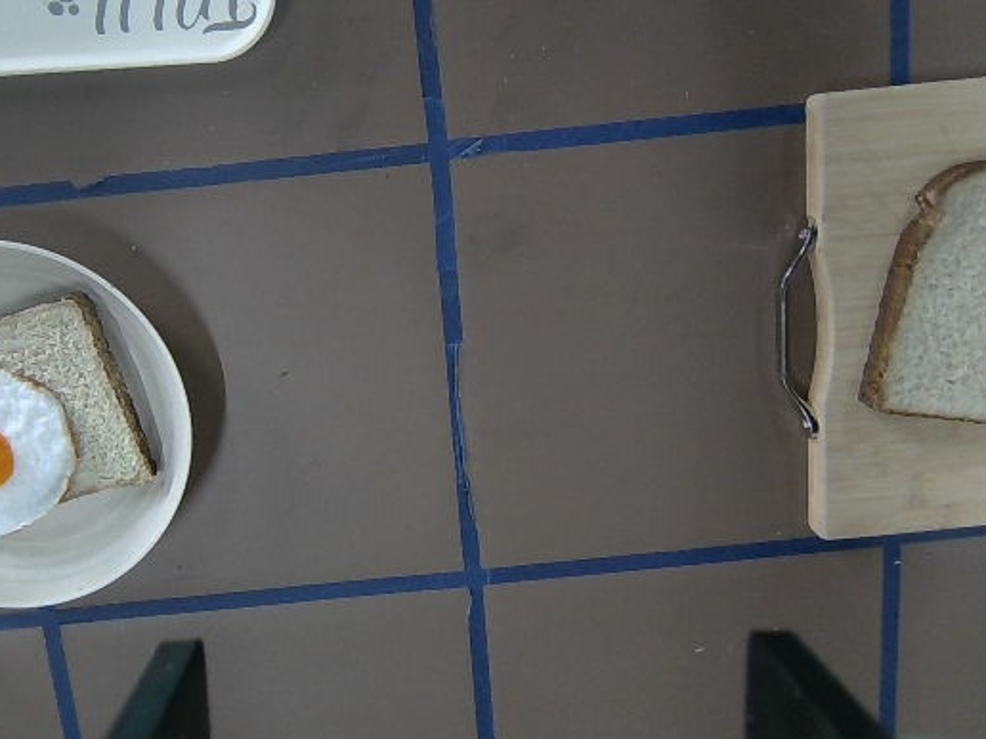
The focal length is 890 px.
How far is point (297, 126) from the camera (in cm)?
45.5
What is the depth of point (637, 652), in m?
0.514
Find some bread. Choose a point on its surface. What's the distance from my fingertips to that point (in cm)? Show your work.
Where the fingertips would meet: at (470, 655), depth ≈ 16.0 cm
Bread: at (943, 335), depth ≈ 45.0 cm
Forward = object depth − fingertip depth = 45.0 − 16.0 = 29.0 cm
Right of the fingertips ≈ 26.1 cm
Down from the fingertips ≈ -5.8 cm
Distance = √(forward² + right² + down²) = √(29.0² + 26.1² + (-5.8)²) = 39.4 cm
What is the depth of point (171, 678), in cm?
13.0
